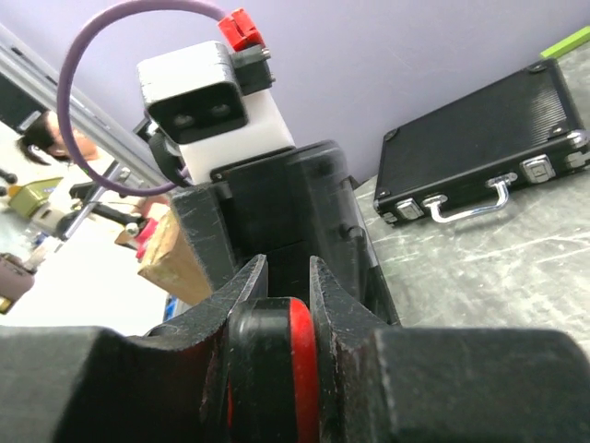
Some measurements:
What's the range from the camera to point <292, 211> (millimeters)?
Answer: 196mm
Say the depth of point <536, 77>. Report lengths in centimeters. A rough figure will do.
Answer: 54cm
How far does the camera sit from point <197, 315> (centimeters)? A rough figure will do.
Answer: 9cm
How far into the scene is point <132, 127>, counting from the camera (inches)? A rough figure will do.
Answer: 28in
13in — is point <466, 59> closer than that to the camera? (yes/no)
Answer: no
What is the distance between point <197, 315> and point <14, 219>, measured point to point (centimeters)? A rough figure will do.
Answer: 343cm
